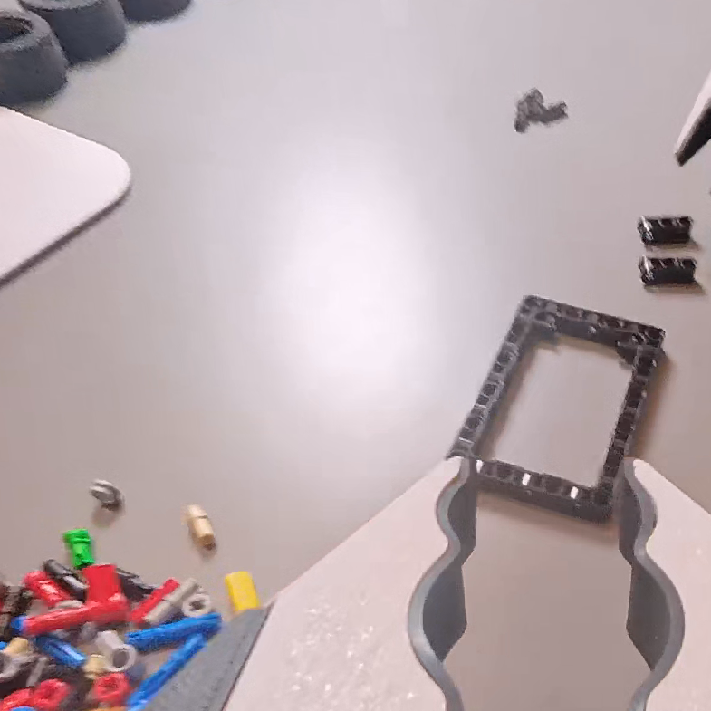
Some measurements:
Distance of point (186, 155) from the lens, in inches? about 15.3 inches
how far away is point (293, 671) from the camera in this shot
Report lengths in inches. about 3.3 inches
Which is at less depth: point (303, 686) or point (330, 345)? point (303, 686)
What's the depth of point (33, 527) in this frame, in inches? about 9.6 inches
How far does point (560, 181) lie from the point of view of this shot, in inches? about 13.8 inches
Can you estimate how far point (303, 686) is from point (543, 223), in inches? about 11.0 inches
